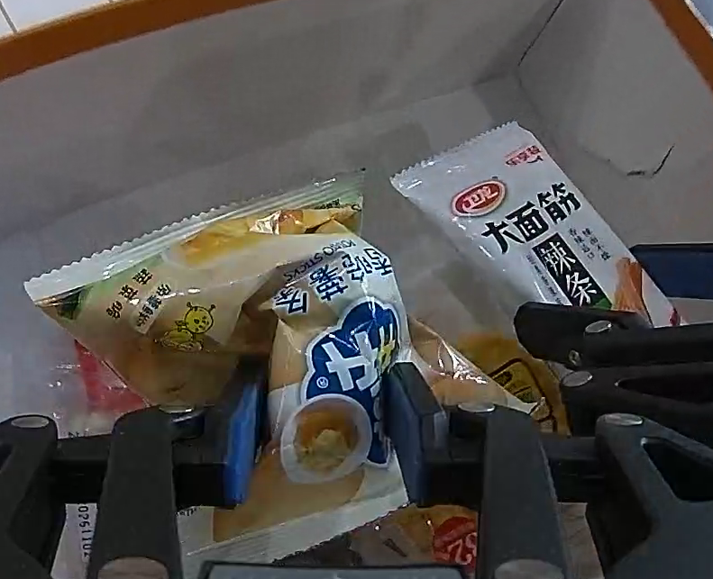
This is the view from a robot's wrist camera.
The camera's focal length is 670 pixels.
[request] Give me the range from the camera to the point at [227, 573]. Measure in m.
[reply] roughly 0.064 m
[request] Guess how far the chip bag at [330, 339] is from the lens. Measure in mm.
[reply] roughly 140 mm
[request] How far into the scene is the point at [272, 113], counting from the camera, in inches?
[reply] roughly 9.8 in
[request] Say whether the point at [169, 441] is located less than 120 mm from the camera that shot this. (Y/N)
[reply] Y
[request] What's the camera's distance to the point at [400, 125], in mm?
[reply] roughly 295 mm
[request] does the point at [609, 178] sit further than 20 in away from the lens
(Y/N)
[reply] N
